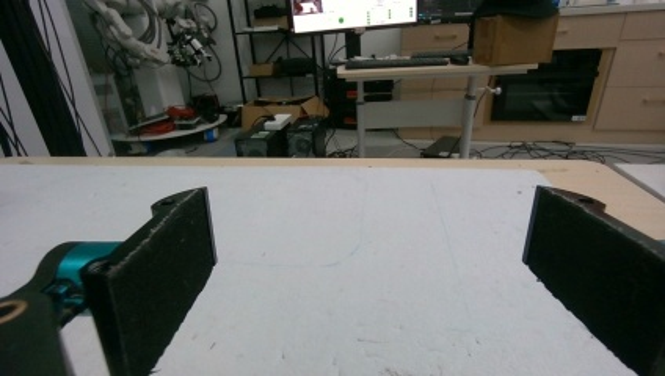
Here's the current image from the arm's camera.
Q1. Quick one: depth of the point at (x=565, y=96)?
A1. About 2430 millimeters

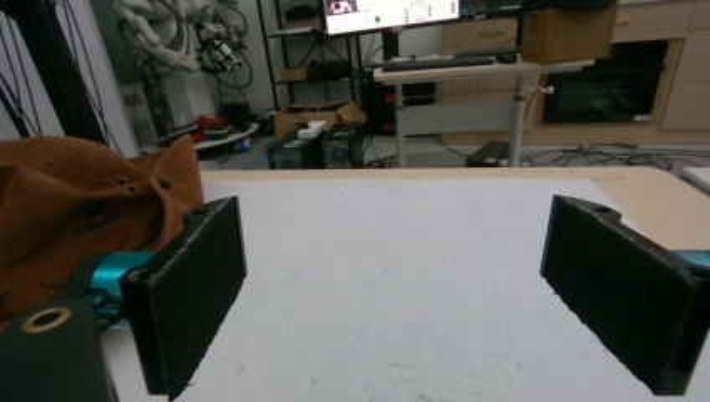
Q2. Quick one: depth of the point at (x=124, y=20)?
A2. About 2458 millimeters

